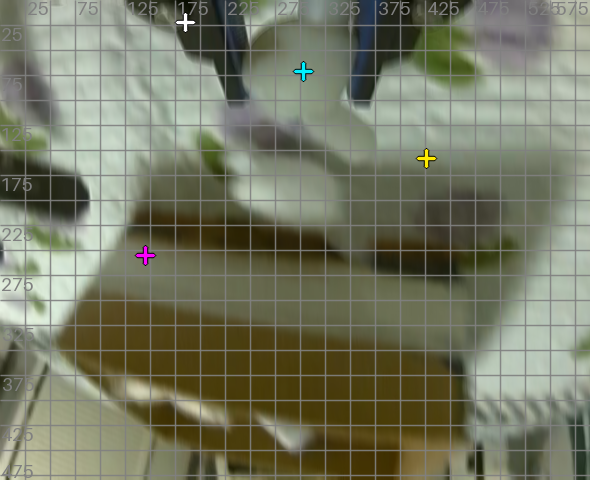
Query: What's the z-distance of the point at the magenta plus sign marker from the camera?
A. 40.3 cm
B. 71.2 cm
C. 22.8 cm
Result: C. 22.8 cm
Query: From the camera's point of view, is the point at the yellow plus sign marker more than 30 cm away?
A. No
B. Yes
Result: A. No
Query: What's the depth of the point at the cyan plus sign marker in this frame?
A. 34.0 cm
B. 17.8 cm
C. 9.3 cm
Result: C. 9.3 cm
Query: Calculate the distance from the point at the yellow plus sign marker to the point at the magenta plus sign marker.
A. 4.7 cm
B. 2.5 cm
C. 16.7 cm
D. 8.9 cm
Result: C. 16.7 cm
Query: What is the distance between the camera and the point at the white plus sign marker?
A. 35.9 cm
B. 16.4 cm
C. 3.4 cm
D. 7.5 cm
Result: D. 7.5 cm
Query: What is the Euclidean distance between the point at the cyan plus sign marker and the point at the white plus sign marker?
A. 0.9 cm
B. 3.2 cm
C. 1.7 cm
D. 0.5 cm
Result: B. 3.2 cm
